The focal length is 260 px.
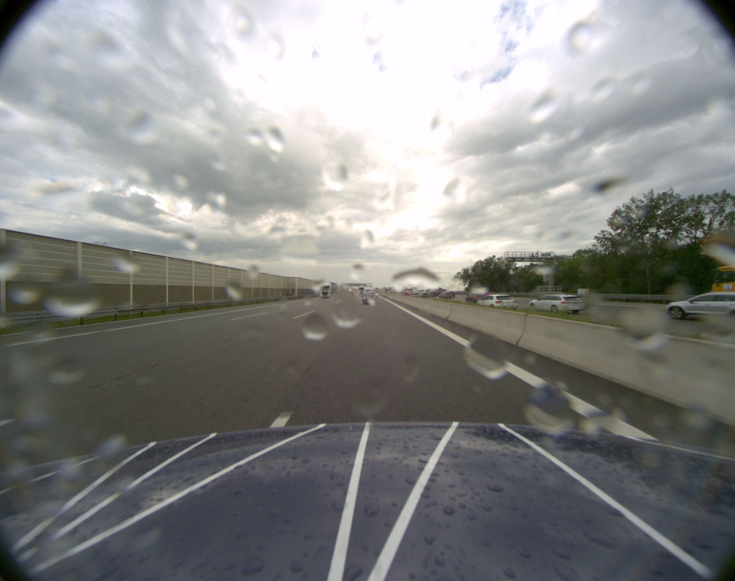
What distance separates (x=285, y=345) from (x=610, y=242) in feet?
233

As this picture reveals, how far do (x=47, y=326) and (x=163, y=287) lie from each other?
11.0 metres

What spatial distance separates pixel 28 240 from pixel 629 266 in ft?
295

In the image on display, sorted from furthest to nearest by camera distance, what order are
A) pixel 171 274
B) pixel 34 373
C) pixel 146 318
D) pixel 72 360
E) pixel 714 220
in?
pixel 714 220 → pixel 171 274 → pixel 146 318 → pixel 72 360 → pixel 34 373

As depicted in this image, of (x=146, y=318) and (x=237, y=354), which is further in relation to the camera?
(x=146, y=318)

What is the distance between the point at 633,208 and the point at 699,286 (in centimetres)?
1749

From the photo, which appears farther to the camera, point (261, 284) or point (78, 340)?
point (261, 284)

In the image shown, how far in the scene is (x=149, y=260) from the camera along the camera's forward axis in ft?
82.1

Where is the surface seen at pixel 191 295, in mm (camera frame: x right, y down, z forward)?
(-21061, 204, 30665)

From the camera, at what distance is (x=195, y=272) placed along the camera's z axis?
31630 millimetres

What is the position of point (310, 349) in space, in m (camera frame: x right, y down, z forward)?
(-1.68, 1.61, 7.47)

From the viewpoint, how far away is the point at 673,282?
165 feet

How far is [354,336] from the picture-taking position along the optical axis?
9.29 meters

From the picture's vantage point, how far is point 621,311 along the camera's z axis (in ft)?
66.5

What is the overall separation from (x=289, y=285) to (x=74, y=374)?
207ft

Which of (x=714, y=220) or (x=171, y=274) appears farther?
(x=714, y=220)

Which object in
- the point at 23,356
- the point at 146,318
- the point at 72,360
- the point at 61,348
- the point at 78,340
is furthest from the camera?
the point at 146,318

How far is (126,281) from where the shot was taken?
2276cm

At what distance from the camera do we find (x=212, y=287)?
3461 centimetres

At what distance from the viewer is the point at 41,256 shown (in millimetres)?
16923

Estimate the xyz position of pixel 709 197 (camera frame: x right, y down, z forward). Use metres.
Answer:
(64.47, -18.18, 48.87)

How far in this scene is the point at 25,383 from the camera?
17.0ft

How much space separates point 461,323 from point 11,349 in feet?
53.0
